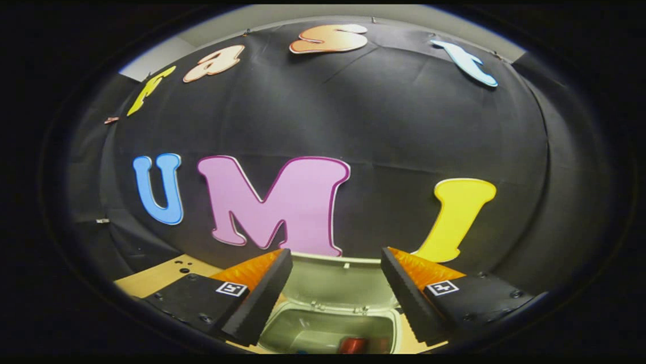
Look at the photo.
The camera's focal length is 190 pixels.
Between the lid at pixel (338, 279) and the surface at (296, 127), the one lying at greater depth is the surface at (296, 127).
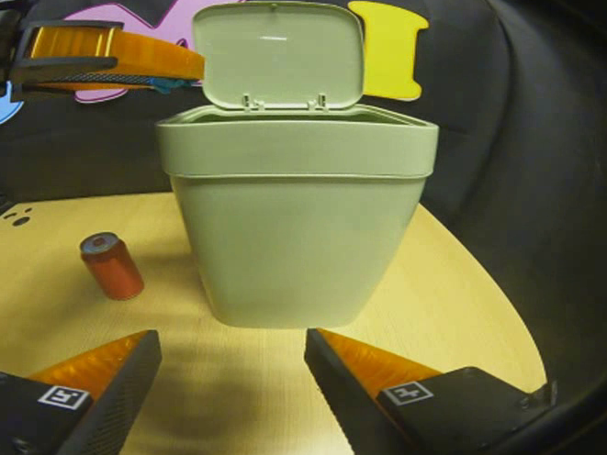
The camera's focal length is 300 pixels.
Between the bin at pixel (297, 214) and the red can at pixel (111, 265), the one lying at greater depth is the red can.
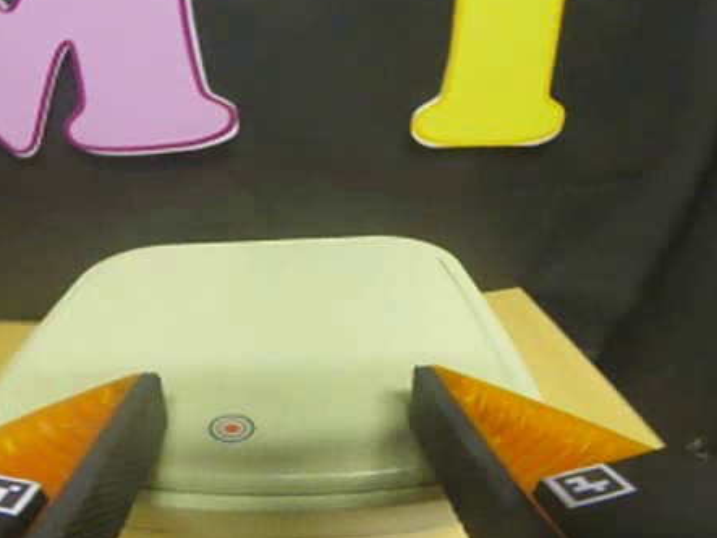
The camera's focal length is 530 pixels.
Between the pale closed lid at pixel (256, 337) and the surface at (434, 117), the one lying at greater depth is the surface at (434, 117).
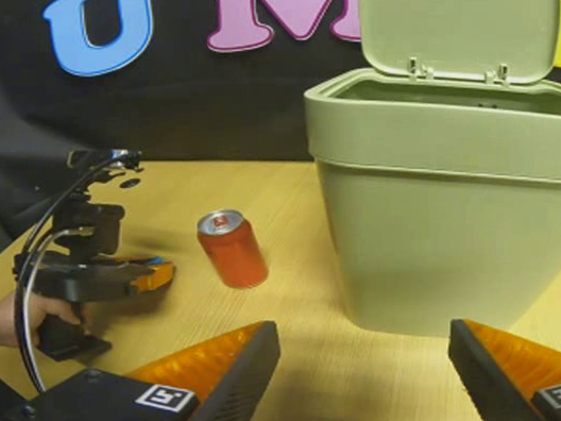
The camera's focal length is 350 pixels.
Between the surface at (386, 39) and the can at pixel (234, 249), the one lying at greater depth is the can at pixel (234, 249).
